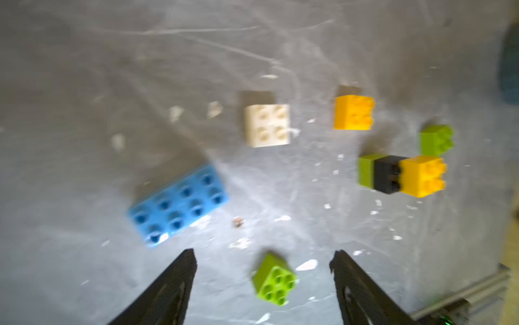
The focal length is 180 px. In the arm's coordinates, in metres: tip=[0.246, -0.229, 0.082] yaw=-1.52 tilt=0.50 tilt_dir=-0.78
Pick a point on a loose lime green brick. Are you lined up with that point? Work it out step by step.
Loose lime green brick: pixel (273, 278)
Where the gripper would land: (229, 206)
Error right in the picture ≈ 0.036 m
Error up in the picture ≈ -0.066 m
Picture right, in the arm's axes = (cos(yaw), sin(yaw)) = (cos(-1.52), sin(-1.52)) = (0.051, -0.999)
Picture up, in the arm's axes = (-sin(yaw), cos(yaw)) = (0.999, 0.051)
Move = error right × picture right + error up × picture up = 0.036 × (0.051, -0.999) + (-0.066) × (0.999, 0.051) = (-0.064, -0.039) m
Target = tip + move = (0.246, -0.229) + (-0.064, -0.039) = (0.182, -0.268) m
Length of the move = √((-0.064)² + (-0.039)²) = 0.075 m
Lined up (within 0.02 m)? 0.075 ≥ 0.02, so no
